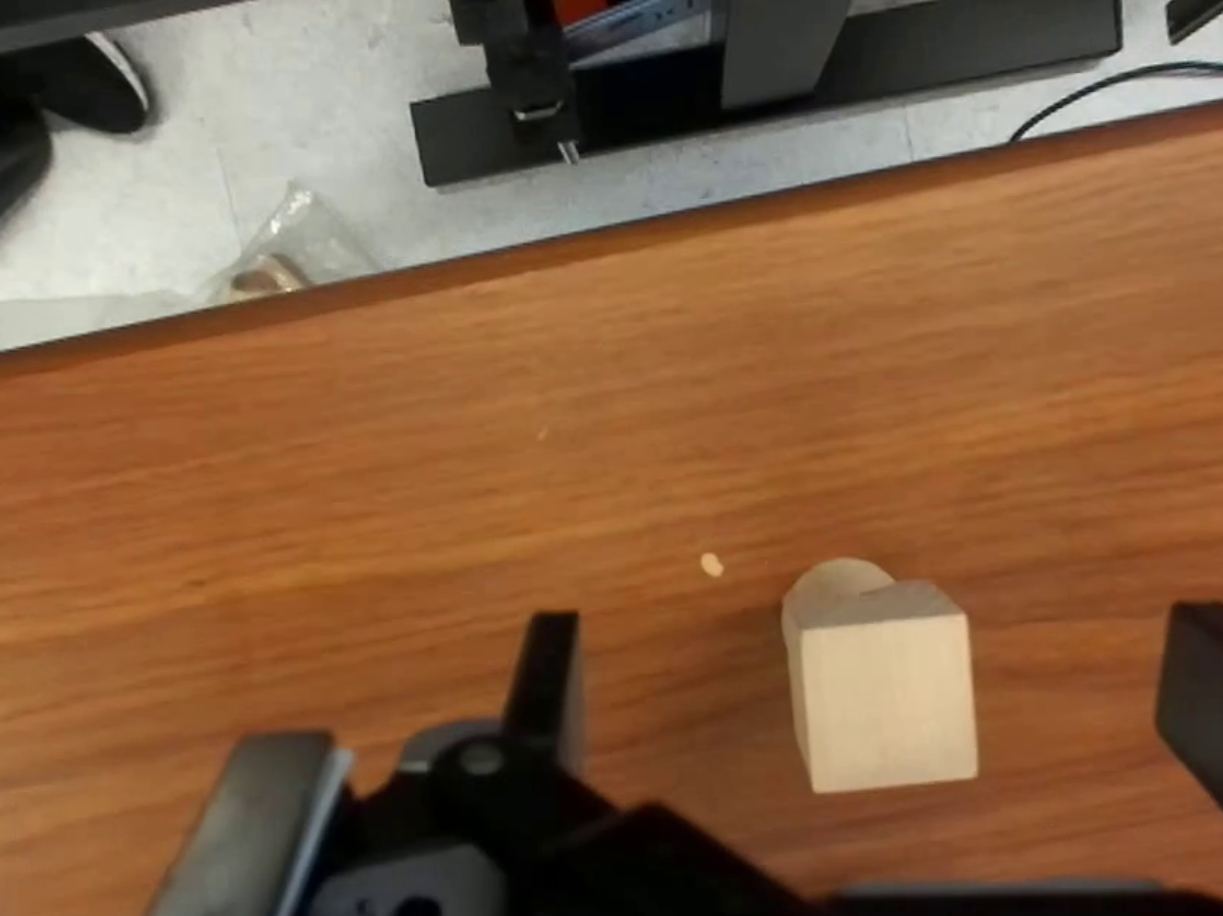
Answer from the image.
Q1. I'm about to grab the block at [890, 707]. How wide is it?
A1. 1.4 inches

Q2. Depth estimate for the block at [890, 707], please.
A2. 8.3 inches

